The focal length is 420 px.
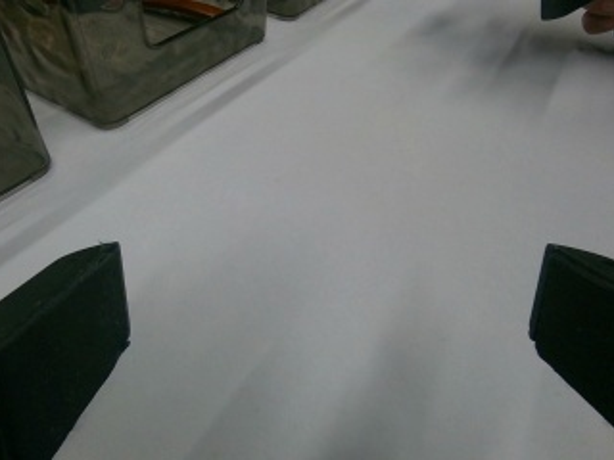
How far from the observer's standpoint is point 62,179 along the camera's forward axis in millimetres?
188

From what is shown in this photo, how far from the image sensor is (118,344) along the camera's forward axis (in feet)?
0.27

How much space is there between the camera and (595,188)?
0.23 meters

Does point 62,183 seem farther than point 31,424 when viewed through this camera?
Yes

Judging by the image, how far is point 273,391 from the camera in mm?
135

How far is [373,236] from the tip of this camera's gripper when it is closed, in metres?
0.08

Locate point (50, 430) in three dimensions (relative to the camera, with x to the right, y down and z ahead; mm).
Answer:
(-41, 32, 65)

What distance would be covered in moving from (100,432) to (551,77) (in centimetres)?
35.0

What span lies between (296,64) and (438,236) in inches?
6.41

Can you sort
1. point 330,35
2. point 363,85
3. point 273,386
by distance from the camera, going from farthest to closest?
point 330,35 > point 363,85 > point 273,386

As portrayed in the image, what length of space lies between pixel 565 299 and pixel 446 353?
82 millimetres

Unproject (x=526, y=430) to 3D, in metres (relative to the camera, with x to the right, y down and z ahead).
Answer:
(0.071, 0.065, 0.136)

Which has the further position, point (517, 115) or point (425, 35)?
point (425, 35)

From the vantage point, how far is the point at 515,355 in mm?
154

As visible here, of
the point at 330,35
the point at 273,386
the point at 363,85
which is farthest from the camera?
the point at 330,35

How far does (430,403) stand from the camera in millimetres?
139

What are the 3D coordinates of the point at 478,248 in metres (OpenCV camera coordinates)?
(0.076, 0.008, 0.188)

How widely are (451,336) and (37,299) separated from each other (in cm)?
13.6

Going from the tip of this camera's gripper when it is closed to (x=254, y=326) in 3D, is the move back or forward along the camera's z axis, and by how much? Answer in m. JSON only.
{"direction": "forward", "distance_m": 0.036}

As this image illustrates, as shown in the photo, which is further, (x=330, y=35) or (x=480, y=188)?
(x=330, y=35)

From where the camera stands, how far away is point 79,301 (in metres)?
0.07

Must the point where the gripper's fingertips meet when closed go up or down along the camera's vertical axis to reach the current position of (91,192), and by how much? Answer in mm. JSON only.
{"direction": "up", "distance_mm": 25}

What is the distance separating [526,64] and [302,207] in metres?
0.24

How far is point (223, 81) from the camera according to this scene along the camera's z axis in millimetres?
258

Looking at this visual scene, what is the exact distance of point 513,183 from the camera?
0.729 ft

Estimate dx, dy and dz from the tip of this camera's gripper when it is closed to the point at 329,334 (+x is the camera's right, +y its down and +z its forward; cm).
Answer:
(0.2, 3.0, 3.7)

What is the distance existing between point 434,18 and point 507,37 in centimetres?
6.2
